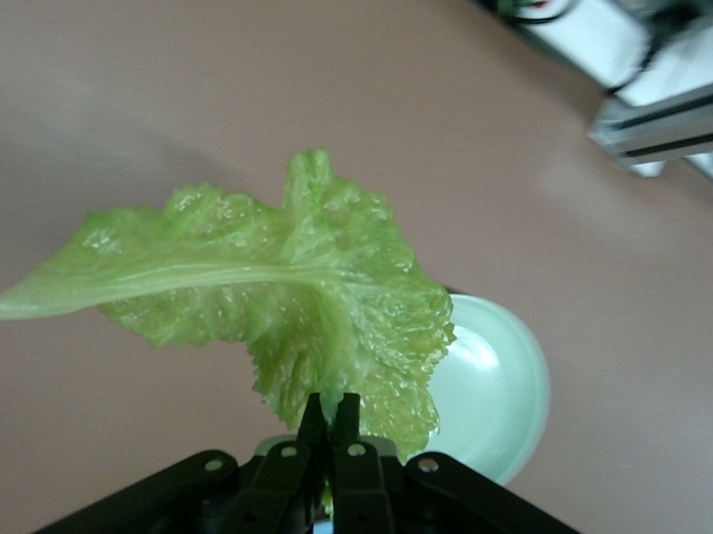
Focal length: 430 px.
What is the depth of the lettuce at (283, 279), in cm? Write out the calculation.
Real size ≈ 13.1 cm
Edges: (104, 212), (449, 341)
Size in the image = √((449 - 104)² + (341 - 212)²) = 368 px
Distance = focal length · real size / size in the image = 430 · 13.1 / 368 = 15.3 cm
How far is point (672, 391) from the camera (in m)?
0.46
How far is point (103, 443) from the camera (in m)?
0.34
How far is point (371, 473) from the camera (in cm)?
10.5
